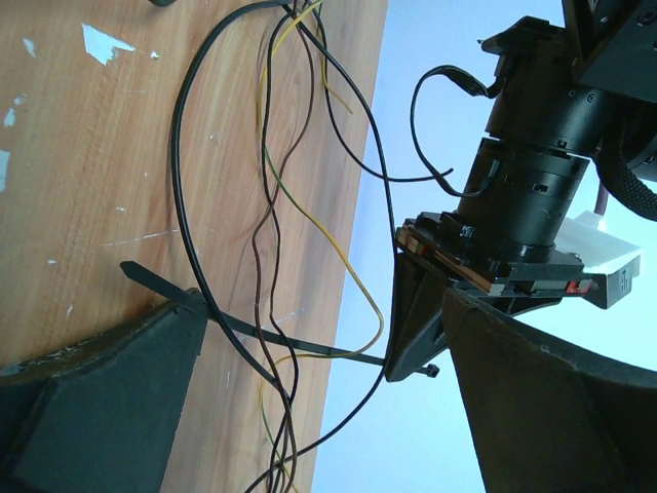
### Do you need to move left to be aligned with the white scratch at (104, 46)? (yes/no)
Yes.

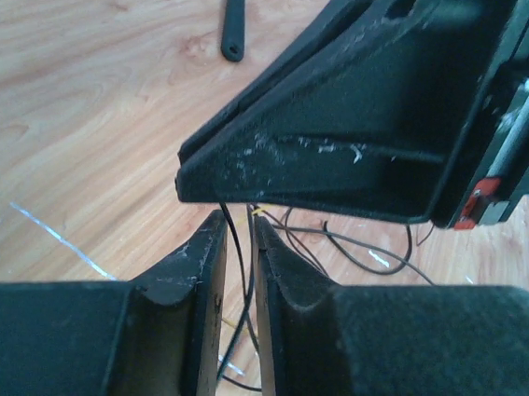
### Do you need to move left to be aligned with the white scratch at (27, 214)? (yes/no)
Yes.

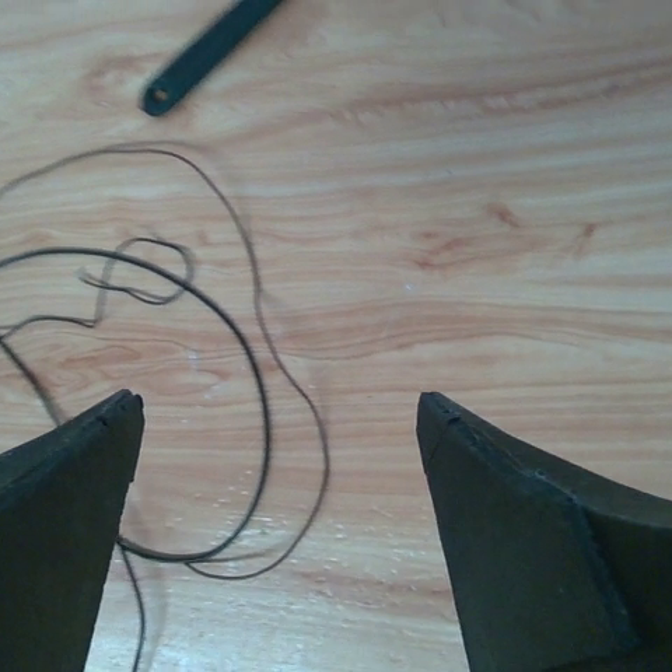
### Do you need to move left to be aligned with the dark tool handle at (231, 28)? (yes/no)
Yes.

